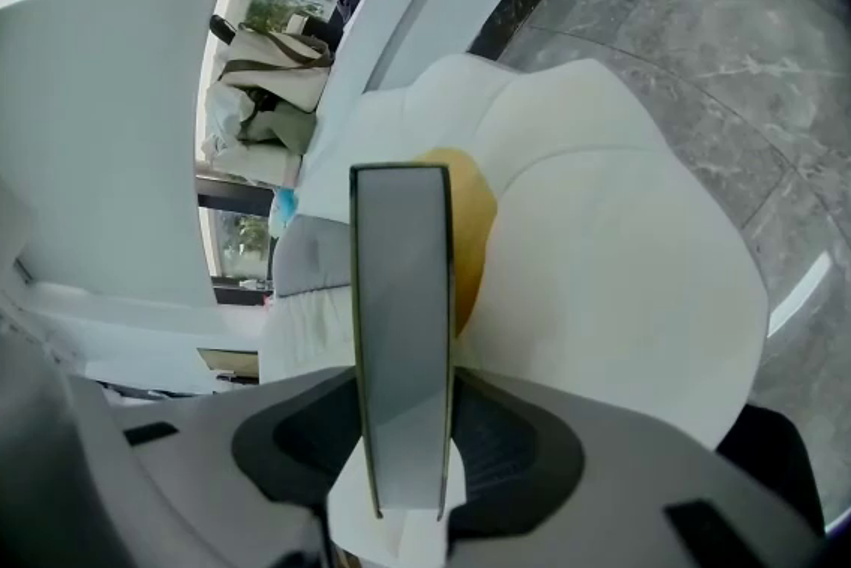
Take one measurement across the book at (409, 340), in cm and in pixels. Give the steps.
True size: about 3.7 cm
Opposite edges: (356, 341), (450, 340)
Size in pixels = sqrt((450 - 356)^2 + (341 - 340)^2) = 94 px
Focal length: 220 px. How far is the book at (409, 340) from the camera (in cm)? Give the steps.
Depth = focal length * true size / size in pixels = 220 * 3.7 / 94 = 8.7 cm
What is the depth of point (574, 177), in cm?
13.9
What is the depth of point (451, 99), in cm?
29.8
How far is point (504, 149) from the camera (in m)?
0.22
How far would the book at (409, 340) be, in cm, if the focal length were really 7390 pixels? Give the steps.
Depth = focal length * true size / size in pixels = 7390 * 3.7 / 94 = 290.9 cm
